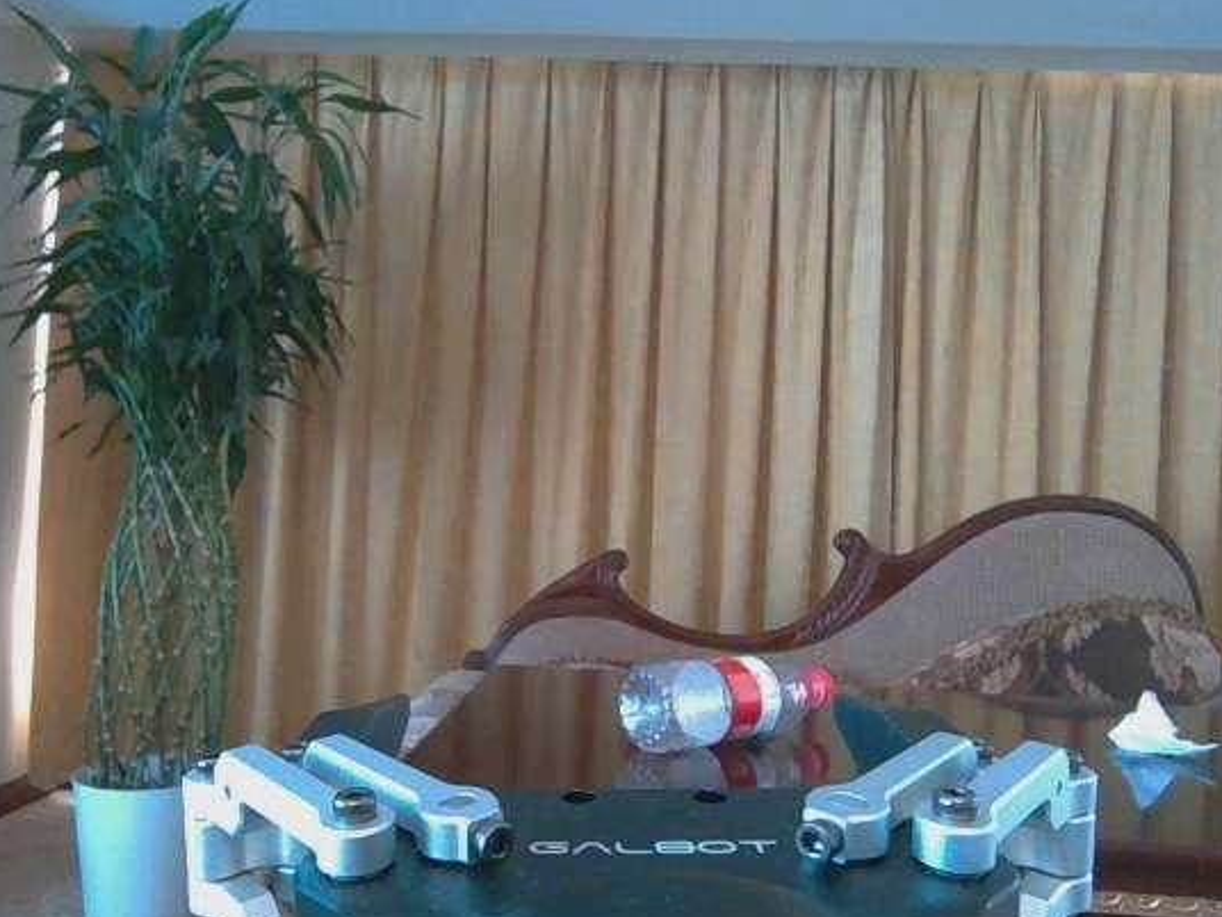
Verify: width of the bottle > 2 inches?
Yes.
